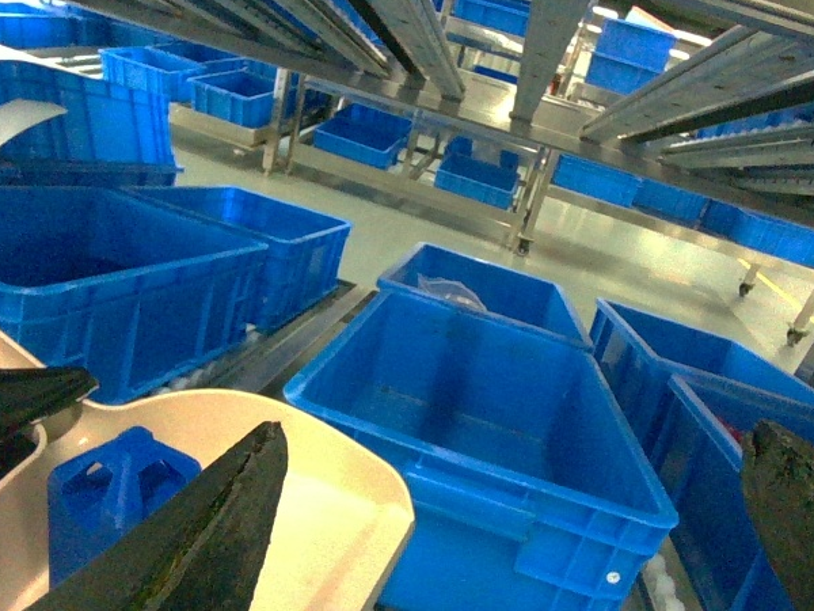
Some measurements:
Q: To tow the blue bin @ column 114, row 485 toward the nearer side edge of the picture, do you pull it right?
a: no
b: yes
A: a: no
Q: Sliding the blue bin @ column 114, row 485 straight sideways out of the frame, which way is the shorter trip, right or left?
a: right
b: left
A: b: left
